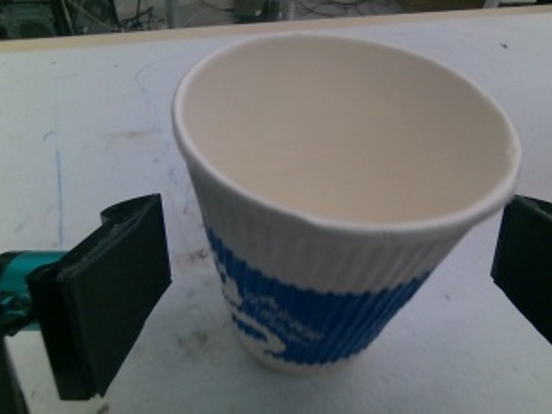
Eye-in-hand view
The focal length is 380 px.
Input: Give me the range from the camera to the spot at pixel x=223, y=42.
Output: 32.7 centimetres
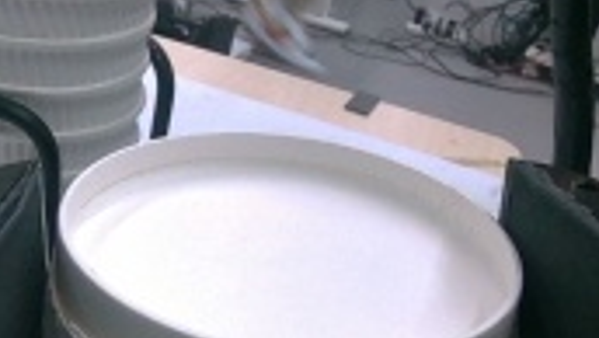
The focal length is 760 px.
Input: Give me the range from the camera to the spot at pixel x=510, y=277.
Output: 9.5 centimetres
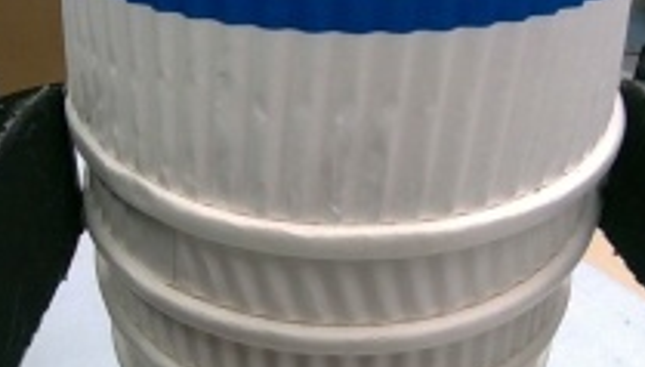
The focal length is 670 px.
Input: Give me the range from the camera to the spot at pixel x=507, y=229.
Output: 6.9 centimetres
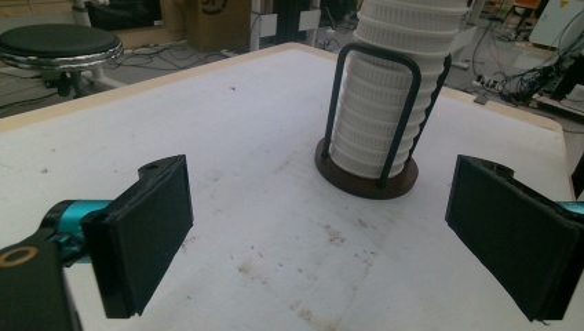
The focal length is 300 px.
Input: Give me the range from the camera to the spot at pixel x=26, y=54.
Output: 81.8 centimetres
